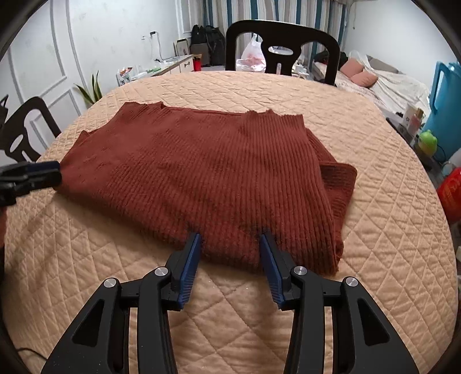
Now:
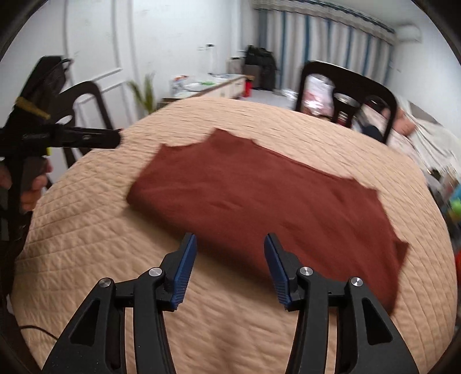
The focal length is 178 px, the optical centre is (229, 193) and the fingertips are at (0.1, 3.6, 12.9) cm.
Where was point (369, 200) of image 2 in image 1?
[286, 126]
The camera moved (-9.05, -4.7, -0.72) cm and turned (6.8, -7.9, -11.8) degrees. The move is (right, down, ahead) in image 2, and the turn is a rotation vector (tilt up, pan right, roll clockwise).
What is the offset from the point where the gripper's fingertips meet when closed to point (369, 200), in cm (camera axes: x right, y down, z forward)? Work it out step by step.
Same point in image 1: (286, 126)
Lens distortion: too large to triangulate
Depth by eye: about 19.7 cm
Right of the camera: about 20.2 cm
Down from the camera: about 1.0 cm
Offset = (right, down, depth) - fingertips = (20.2, 1.0, 19.7) - (0.1, 3.6, 12.9) = (20.1, -2.6, 6.8) cm
Would the fingertips close on that exact spot? no
